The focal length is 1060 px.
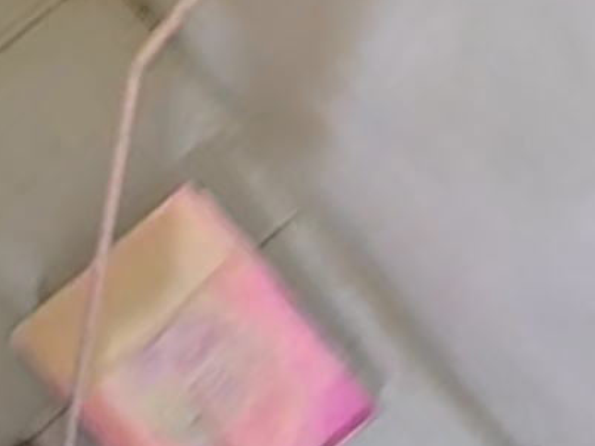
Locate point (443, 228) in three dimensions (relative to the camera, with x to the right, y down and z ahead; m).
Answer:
(0.172, 0.005, 1.316)

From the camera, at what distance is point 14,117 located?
1317 millimetres

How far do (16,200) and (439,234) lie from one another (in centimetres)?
52.4

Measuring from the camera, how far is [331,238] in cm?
133.3

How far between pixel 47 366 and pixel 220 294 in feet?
0.77

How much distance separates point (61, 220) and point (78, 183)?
0.05 meters

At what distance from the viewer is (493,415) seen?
1.33 meters

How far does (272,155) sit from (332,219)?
108mm

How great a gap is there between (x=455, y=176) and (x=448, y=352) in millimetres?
214

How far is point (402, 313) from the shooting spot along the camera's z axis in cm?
133.3

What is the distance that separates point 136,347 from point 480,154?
46.5 centimetres

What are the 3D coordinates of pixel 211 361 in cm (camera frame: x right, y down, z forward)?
(-10.6, 16.9, 131.3)

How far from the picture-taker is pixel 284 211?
134.0 cm

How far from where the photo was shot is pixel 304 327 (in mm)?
1333

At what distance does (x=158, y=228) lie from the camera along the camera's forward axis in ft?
4.15

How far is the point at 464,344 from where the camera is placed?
1333mm

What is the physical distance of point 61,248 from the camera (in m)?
1.32

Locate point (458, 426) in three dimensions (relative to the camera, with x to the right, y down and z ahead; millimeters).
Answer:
(189, 242, 1334)
